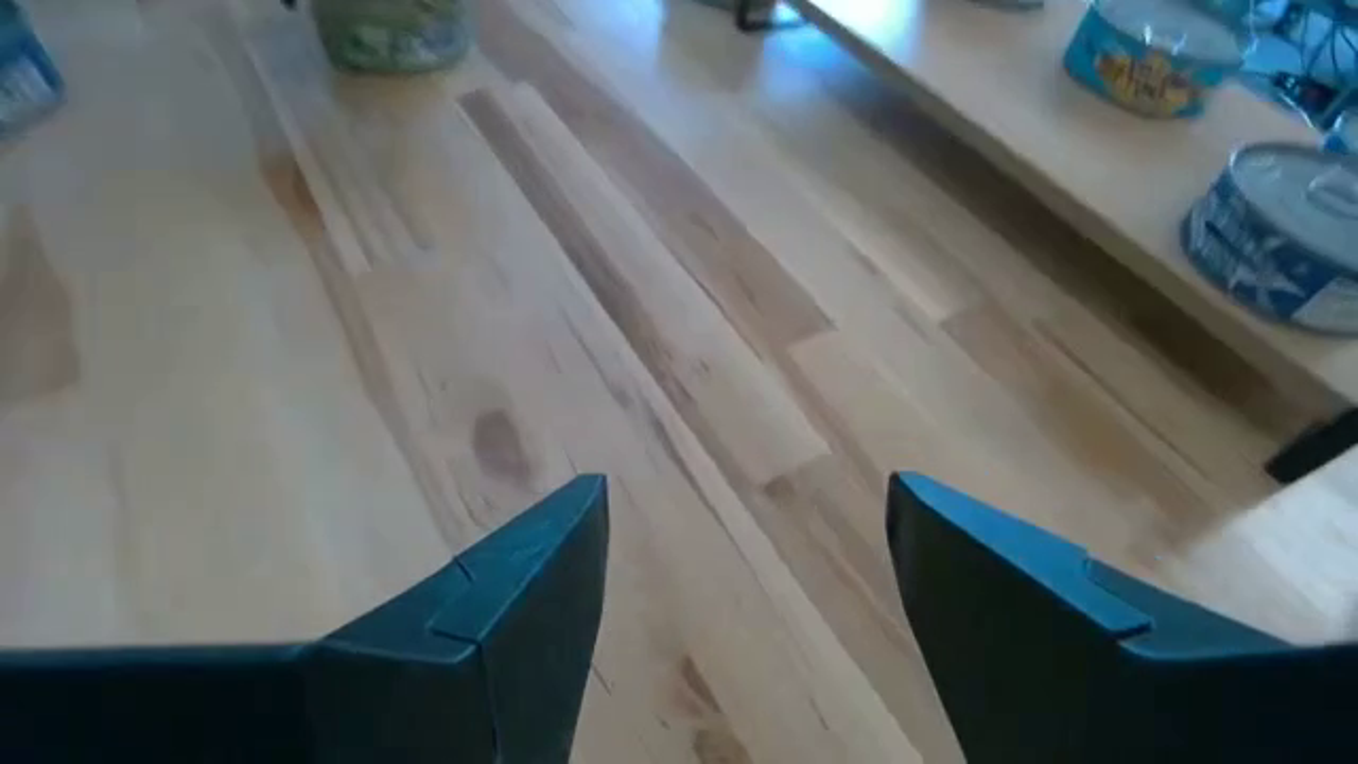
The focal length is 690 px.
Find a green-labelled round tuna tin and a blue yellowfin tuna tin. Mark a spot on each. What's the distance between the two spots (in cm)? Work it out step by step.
Green-labelled round tuna tin: at (385, 35), depth ≈ 36.4 cm
Blue yellowfin tuna tin: at (1269, 226), depth ≈ 26.4 cm
Difference across the image ≈ 40.7 cm
Depth difference = 36.4 − 26.4 = 10.0 cm
Total distance = √(difference across the image² + depth difference²) = √(40.7² + 10.0²) = 41.9 cm
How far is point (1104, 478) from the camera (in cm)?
27.2
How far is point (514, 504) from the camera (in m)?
0.233
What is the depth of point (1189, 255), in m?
0.294
